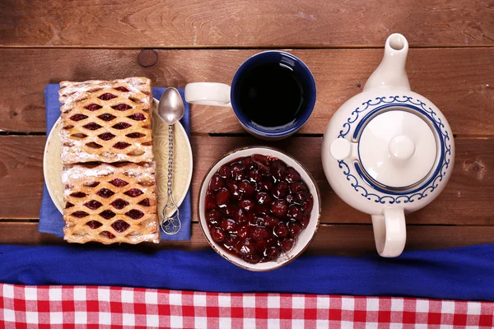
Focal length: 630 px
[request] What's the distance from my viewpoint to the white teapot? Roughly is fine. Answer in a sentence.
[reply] The camera is 518 mm from the white teapot.
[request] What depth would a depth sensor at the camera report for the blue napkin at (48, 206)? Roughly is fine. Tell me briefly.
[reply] 649 mm or so.
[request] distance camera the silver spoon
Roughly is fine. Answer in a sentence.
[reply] The depth is 628 mm.
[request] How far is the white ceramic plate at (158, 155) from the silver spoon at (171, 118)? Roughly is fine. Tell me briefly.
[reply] Looks like 42 mm.
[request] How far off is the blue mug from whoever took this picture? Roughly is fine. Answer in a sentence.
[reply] It's roughly 586 mm from the lens.
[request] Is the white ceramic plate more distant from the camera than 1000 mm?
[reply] no
